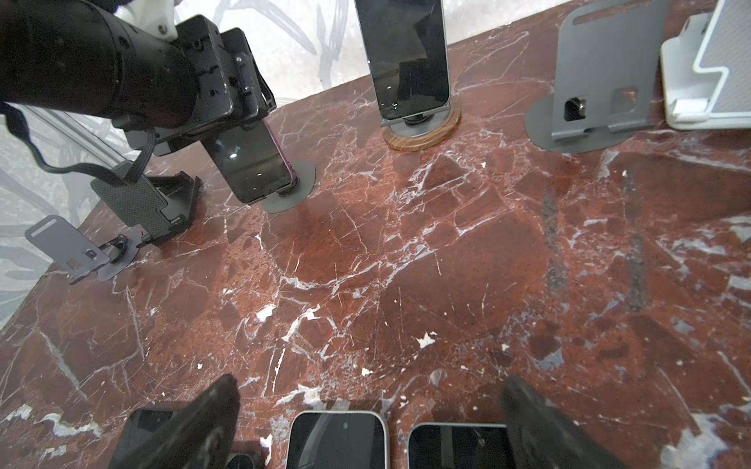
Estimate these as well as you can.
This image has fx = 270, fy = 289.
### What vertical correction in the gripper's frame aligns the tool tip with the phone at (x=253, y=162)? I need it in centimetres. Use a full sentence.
The up/down offset of the phone at (x=253, y=162) from the tool axis, in the tool frame, is 2.6 centimetres up.

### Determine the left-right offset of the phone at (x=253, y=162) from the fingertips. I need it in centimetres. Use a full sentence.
Seen from the wrist camera, the phone at (x=253, y=162) is offset from the fingertips by 11.5 centimetres to the left.

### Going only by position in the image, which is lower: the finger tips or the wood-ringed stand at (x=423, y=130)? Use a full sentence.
The finger tips are lower in the image.

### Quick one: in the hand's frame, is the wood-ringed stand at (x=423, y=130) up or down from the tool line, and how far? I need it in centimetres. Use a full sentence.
For the arm to point straight at the wood-ringed stand at (x=423, y=130), its up/down shift in the gripper's own frame is 5.3 centimetres up.

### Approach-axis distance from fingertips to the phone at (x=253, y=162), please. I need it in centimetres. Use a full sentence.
Along where the gripper points, the separation between its tips and the phone at (x=253, y=162) is 22.3 centimetres.

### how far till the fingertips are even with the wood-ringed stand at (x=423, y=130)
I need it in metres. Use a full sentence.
Depth-wise, along the approach, the wood-ringed stand at (x=423, y=130) lies in front of the fingers by 0.257 metres.

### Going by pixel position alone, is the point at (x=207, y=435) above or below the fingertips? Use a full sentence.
The point at (x=207, y=435) appears below the fingertips in the image.

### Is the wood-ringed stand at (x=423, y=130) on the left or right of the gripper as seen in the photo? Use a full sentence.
To reach the wood-ringed stand at (x=423, y=130), the hand has to go right.

